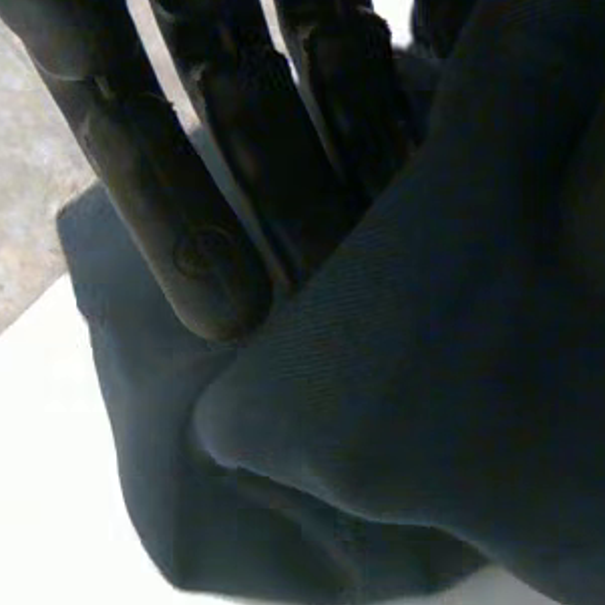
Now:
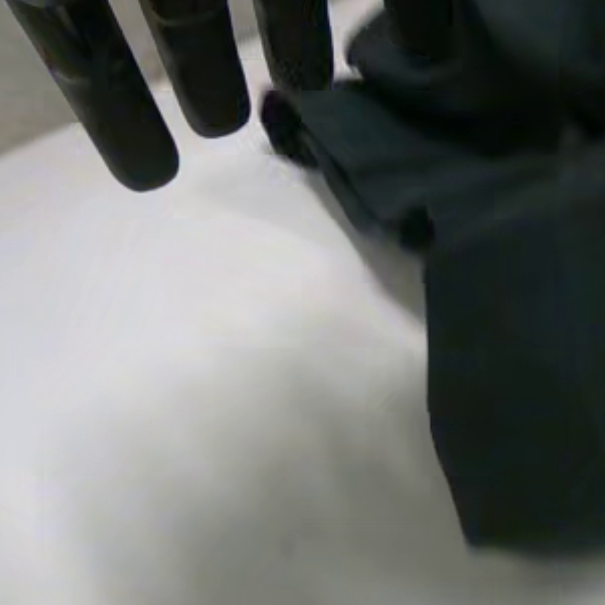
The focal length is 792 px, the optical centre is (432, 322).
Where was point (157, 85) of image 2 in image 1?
hidden
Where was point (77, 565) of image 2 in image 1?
out of view
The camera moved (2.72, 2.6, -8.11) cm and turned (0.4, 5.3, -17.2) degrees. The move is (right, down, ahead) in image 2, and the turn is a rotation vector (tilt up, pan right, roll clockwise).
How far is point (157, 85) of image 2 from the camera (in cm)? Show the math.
Match in image 1: hidden, so can't triangulate
Estimated depth ≈ 64.6 cm
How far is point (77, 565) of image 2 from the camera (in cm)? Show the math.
Match in image 1: out of view, so can't triangulate
Estimated depth ≈ 29.1 cm
